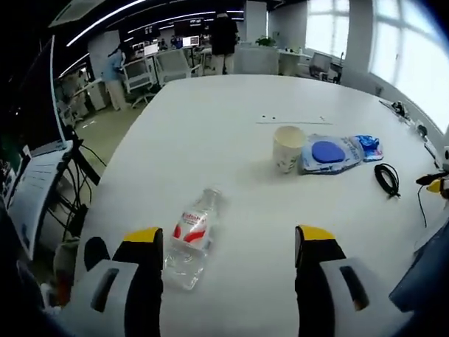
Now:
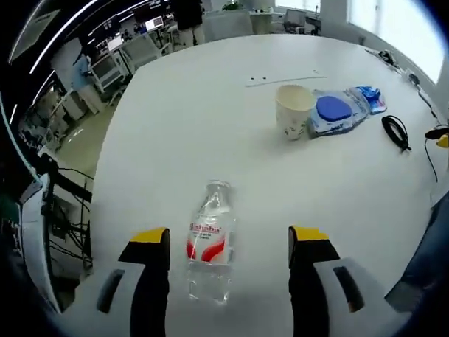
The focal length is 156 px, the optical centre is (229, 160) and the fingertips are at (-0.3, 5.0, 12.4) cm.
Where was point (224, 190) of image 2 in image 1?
[217, 197]
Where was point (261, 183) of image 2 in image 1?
[248, 201]
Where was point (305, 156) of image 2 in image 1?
[293, 188]
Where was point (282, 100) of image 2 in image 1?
[279, 138]
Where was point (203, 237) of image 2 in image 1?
[191, 223]
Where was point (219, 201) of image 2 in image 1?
[212, 203]
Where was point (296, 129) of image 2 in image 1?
[286, 163]
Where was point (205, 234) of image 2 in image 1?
[193, 222]
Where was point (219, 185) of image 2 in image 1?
[214, 192]
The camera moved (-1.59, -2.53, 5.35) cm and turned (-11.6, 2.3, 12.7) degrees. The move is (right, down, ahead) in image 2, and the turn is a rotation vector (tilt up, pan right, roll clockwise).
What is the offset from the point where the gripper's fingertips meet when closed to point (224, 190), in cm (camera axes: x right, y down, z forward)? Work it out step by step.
Match in image 1: (217, 197)
Lens distortion: small
With the camera's turn undone = (217, 197) rotated by (11.6, -2.3, -12.7) degrees = (216, 167)
Disparity in y = 167 - 190 = -23 px
Pixels from centre = 167 - 160 = 7 px
Depth = (focal length × move down - pixels from centre × move ahead) / disparity = (156 × (-2.53) - 7 × 5.35) / (-23) = (-394.68 - 37.45) / (-23) = -432.13 / (-23) = 18.8 cm
Right of the camera = (x - centre x) × depth / focal length = (224 - 229) × 18.8 / 156 = -0.6 cm
Down from the camera = (y - centre y) × depth / focal length = (190 - 160) × 18.8 / 156 = 3.6 cm
From the fingertips = (right, down, depth) - fingertips = (-0.6, 3.6, 18.8) - (-0.3, 5.0, 12.4) = (-0.3, -1.4, 6.4) cm
Would the fingertips close on that exact spot? no
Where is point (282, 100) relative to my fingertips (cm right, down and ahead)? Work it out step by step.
Match in image 1: (279, 138)
Lens distortion: too large to triangulate
Estimated depth ≈ 22.1 cm
Right of the camera ≈ 8.4 cm
Down from the camera ≈ -9.4 cm
From the fingertips = (right, down, depth) - fingertips = (8.4, -9.4, 22.1) - (-0.3, 5.0, 12.4) = (8.7, -14.4, 9.7) cm
Would the fingertips close on that exact spot? no
